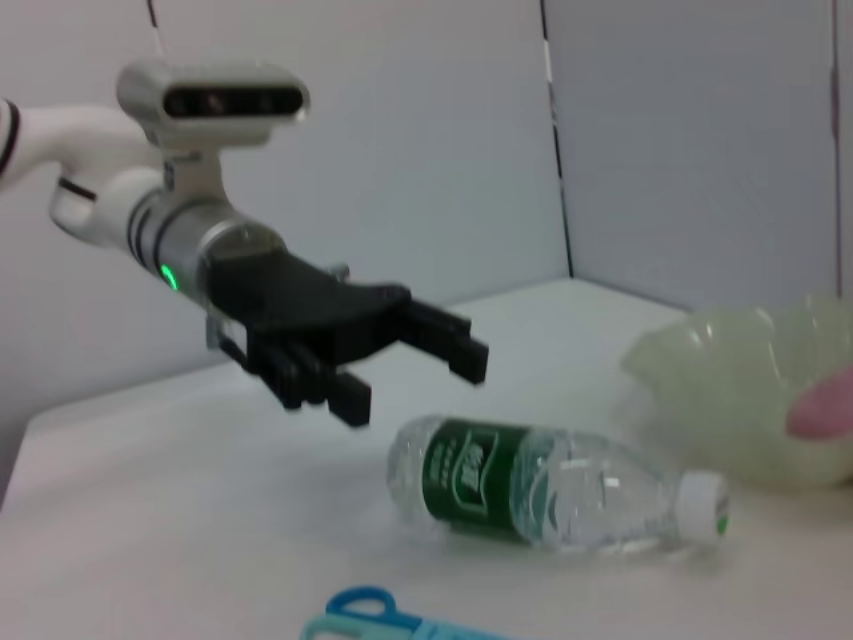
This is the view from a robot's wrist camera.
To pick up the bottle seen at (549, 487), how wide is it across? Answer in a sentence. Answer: I'd say 2.3 in.
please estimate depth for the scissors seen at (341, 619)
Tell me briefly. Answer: 15.1 in, roughly.
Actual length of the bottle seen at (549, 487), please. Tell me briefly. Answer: 7.1 in, roughly.
